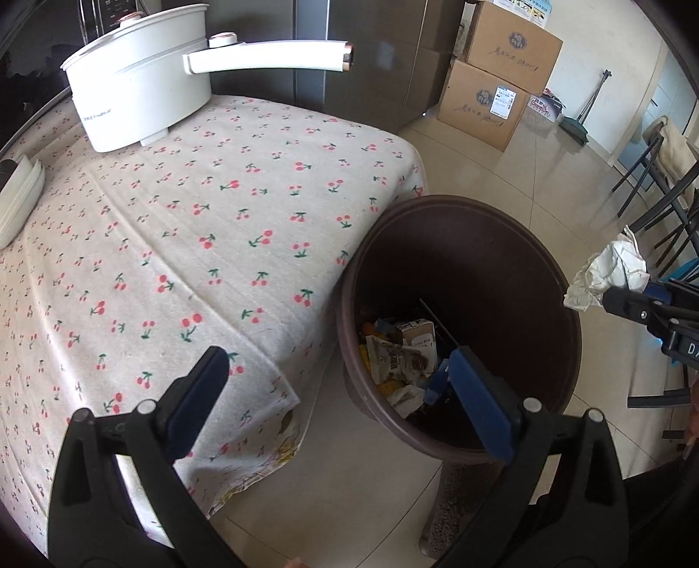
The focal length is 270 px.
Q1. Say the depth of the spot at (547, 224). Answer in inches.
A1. Roughly 27.2 in.

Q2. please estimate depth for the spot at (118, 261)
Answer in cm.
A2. Around 16.4 cm.

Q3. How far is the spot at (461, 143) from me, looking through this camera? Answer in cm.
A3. 86.2 cm, roughly.

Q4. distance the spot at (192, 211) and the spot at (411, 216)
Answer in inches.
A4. Straight line: 8.0 in.

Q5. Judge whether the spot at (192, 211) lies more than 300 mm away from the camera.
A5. No.

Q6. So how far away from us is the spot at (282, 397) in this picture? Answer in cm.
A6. It's roughly 18.3 cm from the lens.

